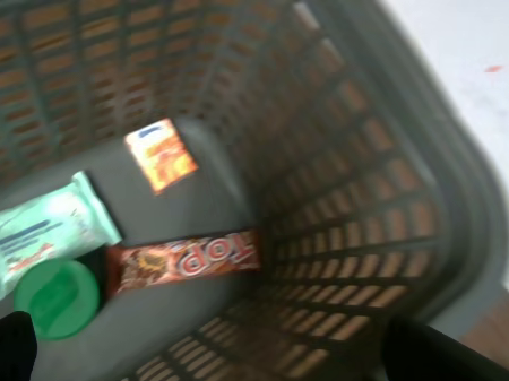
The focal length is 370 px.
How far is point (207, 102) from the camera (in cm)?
43.2
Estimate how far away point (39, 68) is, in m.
0.263
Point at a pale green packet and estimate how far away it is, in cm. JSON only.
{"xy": [57, 226], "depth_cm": 36.8}
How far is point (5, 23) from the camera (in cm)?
21.7
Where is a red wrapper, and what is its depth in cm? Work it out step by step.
Pixel: (187, 259)
Edge pixels: (109, 270), (257, 251)
Apparent span = √((257 - 109)² + (270 - 251)²) = 149 px
Real span ≈ 16.7 cm
Distance = focal length · real span / apparent span = 370 · 16.7 / 149 = 41.5 cm
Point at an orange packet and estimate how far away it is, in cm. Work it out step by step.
Pixel: (154, 143)
Edge pixels: (145, 127), (176, 180)
Apparent span = √((176 - 145)² + (180 - 127)²) = 61 px
Real span ≈ 7.3 cm
Distance = focal length · real span / apparent span = 370 · 7.3 / 61 = 44.3 cm
